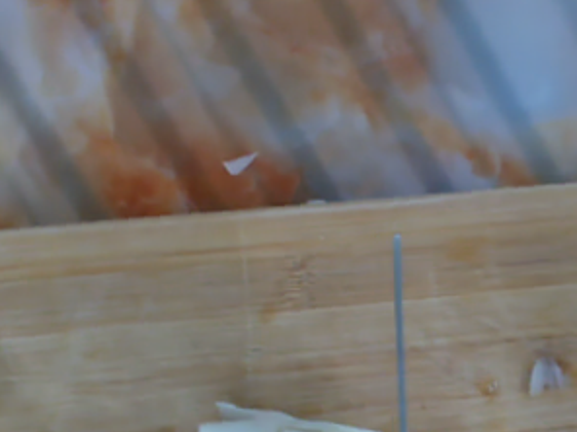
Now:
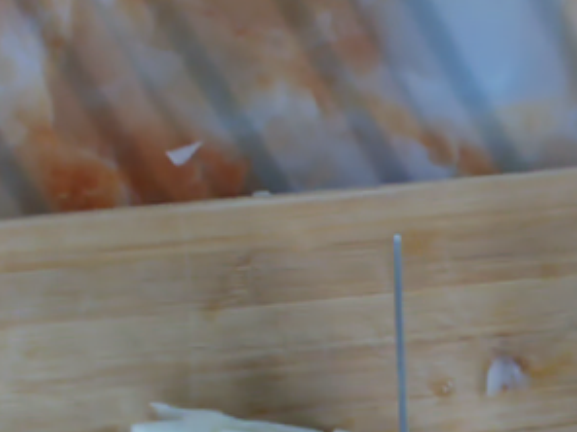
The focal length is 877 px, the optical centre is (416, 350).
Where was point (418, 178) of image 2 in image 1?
[462, 188]
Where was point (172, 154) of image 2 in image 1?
[229, 165]
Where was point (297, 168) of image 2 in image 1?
[347, 178]
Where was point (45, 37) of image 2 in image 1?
[108, 51]
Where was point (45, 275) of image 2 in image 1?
[107, 279]
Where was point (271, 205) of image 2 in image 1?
[324, 213]
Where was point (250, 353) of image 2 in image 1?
[304, 354]
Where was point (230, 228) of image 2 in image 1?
[287, 235]
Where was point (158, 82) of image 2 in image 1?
[216, 95]
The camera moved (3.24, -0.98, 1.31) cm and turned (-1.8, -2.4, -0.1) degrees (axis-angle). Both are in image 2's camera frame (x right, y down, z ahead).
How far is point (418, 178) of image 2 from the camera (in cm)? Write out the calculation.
In image 1: (462, 188)
Lens distortion: small
With the camera's turn undone = (462, 188) rotated by (1.8, 2.4, 0.1) degrees = (500, 159)
Parallax in x = 500 - 418 = 82 px
Pixels from centre = 500 - 416 = 84 px
Depth = (focal length * move right - pixels from centre * move ahead) / parallax = (877 * 3.24 - 84 * 1.31) / 82 = (2841.48 - 110.04) / 82 = 2731.44 / 82 = 33.3 cm
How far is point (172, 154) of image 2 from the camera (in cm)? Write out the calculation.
In image 1: (229, 165)
Lens distortion: small
With the camera's turn undone = (229, 165) rotated by (1.8, 2.4, 0.1) degrees = (266, 137)
Parallax in x = 266 - 172 = 94 px
Pixels from centre = 266 - 416 = -150 px
Depth = (focal length * move right - pixels from centre * move ahead) / parallax = (877 * 3.24 - (-150) * 1.31) / 94 = (2841.48 - (-196.5)) / 94 = 3037.98 / 94 = 32.3 cm
